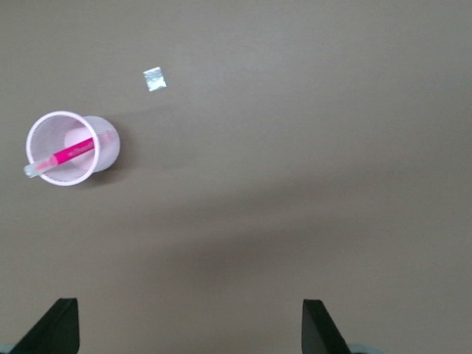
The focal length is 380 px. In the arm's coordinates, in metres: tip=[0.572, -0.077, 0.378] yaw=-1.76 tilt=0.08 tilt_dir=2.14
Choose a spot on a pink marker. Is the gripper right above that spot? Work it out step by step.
Pink marker: at (42, 165)
Where the gripper would land: (224, 169)
Error right in the image ≈ -0.216 m
Error up in the image ≈ 0.022 m
Image right, in the arm's axes = (cos(yaw), sin(yaw)) = (cos(-1.76), sin(-1.76)) = (-0.188, -0.982)
Image up, in the arm's axes = (-sin(yaw), cos(yaw)) = (0.982, -0.188)
Move = error right × image right + error up × image up = -0.216 × (-0.188, -0.982) + 0.022 × (0.982, -0.188) = (0.062, 0.208) m
Goal = tip + move = (0.572, -0.077) + (0.062, 0.208) = (0.634, 0.131) m
Distance to move = √(0.062² + 0.208²) = 0.217 m
Lined up (within 0.02 m)? 0.217 ≥ 0.02, so no
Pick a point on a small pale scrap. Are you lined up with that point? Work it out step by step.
Small pale scrap: at (155, 79)
Where the gripper would land: (224, 169)
Error right in the image ≈ -0.095 m
Error up in the image ≈ 0.128 m
Image right, in the arm's axes = (cos(yaw), sin(yaw)) = (cos(-1.76), sin(-1.76)) = (-0.188, -0.982)
Image up, in the arm's axes = (-sin(yaw), cos(yaw)) = (0.982, -0.188)
Move = error right × image right + error up × image up = -0.095 × (-0.188, -0.982) + 0.128 × (0.982, -0.188) = (0.144, 0.069) m
Goal = tip + move = (0.572, -0.077) + (0.144, 0.069) = (0.716, -0.008) m
Distance to move = √(0.144² + 0.069²) = 0.160 m
Lined up (within 0.02 m)? 0.160 ≥ 0.02, so no
